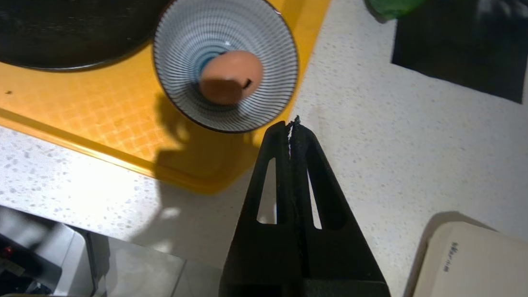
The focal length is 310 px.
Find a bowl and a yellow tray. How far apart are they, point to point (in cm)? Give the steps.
Bowl: at (219, 19), depth: about 26.3 cm
Yellow tray: at (99, 110), depth: about 26.4 cm
Gap in the image plane: about 12.9 cm
Depth gap = 26.4 - 26.3 = 0.1 cm
Straight-line distance = sqrt(gap in the image plane^2 + depth gap^2) = sqrt(12.9^2 + 0.1^2) = 12.9 cm
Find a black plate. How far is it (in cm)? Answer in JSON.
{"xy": [52, 21], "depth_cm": 24.3}
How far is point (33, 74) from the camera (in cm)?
24.7
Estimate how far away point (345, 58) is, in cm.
35.0
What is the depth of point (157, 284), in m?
1.080
